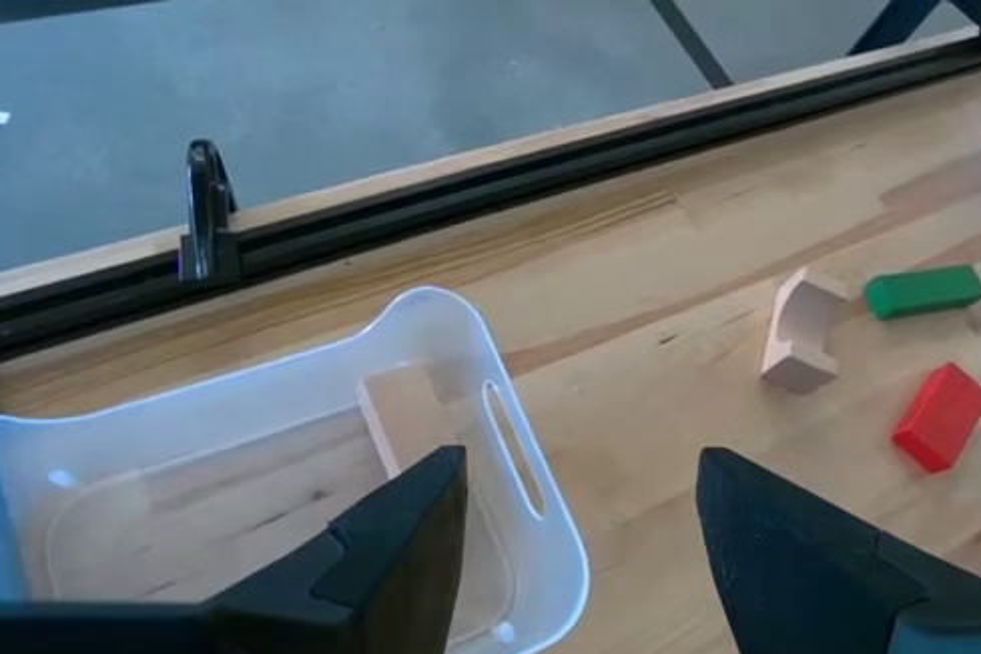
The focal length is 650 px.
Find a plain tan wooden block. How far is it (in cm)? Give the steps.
Pixel: (799, 368)
Edge pixels: (796, 392), (814, 271)
Size in pixels = sqrt((814 - 796)^2 + (392 - 271)^2) = 122 px
Real size ≈ 6.9 cm
Distance from the camera = focal length * real size / size in pixels = 650 * 6.9 / 122 = 36.8 cm
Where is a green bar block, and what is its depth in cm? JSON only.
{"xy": [937, 289], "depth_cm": 40.2}
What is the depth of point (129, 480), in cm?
28.3
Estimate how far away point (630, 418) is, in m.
0.34
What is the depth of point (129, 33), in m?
1.47
